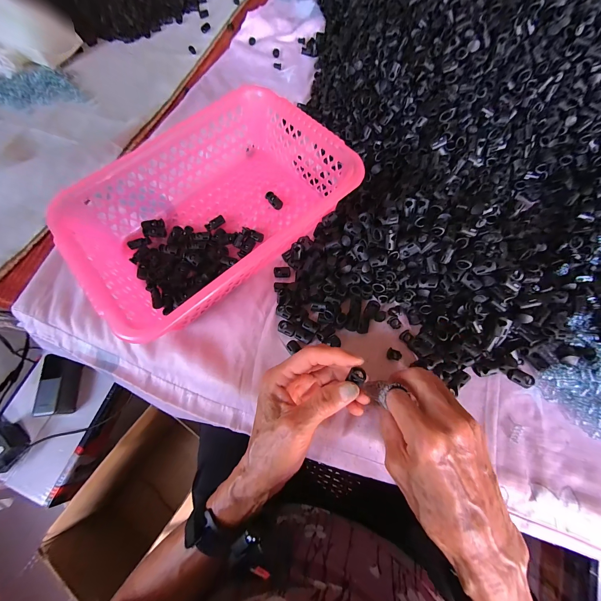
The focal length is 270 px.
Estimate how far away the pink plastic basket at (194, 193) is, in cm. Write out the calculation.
Opposite edges: (86, 295), (340, 138)
Actual size ≈ 36.1 cm
Size in the image = sqrt((340 - 86)^2 + (295 - 138)^2) = 299 px
Depth = focal length * actual size / size in the image = 270 * 36.1 / 299 = 32.6 cm
